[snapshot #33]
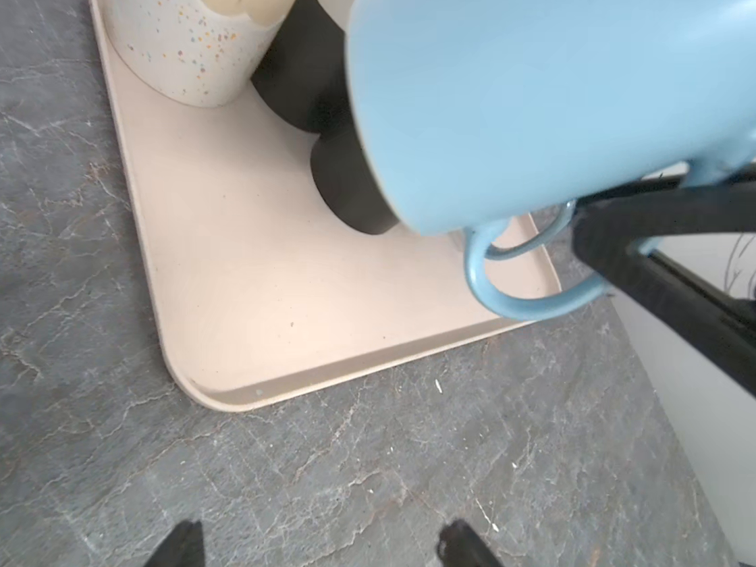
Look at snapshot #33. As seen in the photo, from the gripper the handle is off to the right.
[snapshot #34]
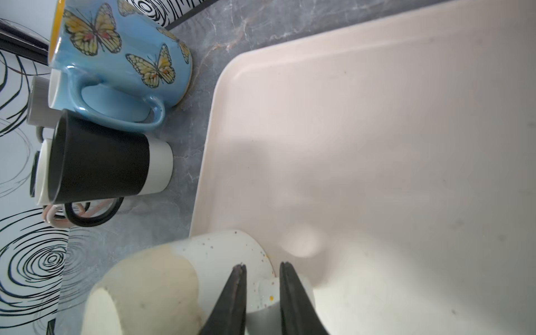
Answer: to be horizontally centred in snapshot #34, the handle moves right.
